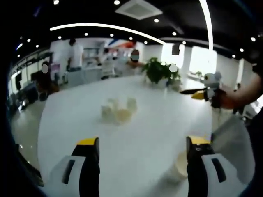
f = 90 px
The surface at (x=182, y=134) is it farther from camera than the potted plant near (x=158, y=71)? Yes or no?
No.
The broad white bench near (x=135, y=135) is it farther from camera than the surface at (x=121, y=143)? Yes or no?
Yes.
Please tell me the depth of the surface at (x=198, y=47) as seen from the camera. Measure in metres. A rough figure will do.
Approximately 3.64 metres.
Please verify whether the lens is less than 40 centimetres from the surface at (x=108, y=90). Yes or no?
No.
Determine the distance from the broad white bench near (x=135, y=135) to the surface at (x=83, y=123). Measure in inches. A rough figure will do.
Approximately 10 inches.
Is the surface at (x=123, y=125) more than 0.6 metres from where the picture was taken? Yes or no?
No.
